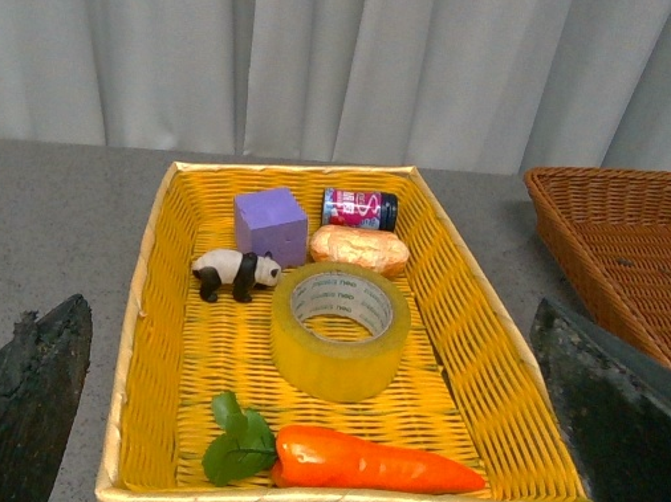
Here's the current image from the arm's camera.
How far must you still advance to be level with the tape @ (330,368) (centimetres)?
19.9
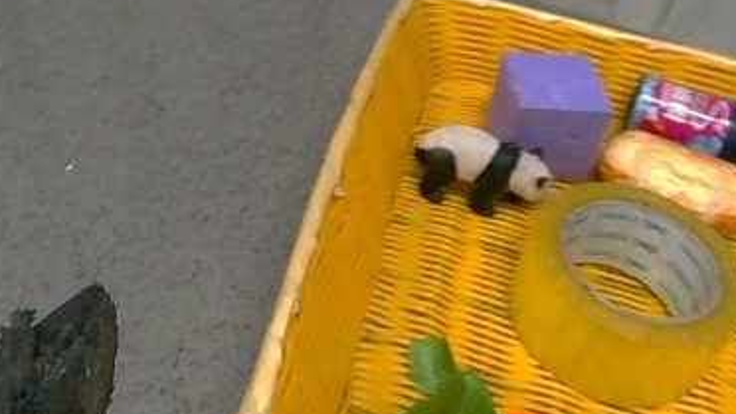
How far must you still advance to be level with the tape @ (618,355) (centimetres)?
19.7
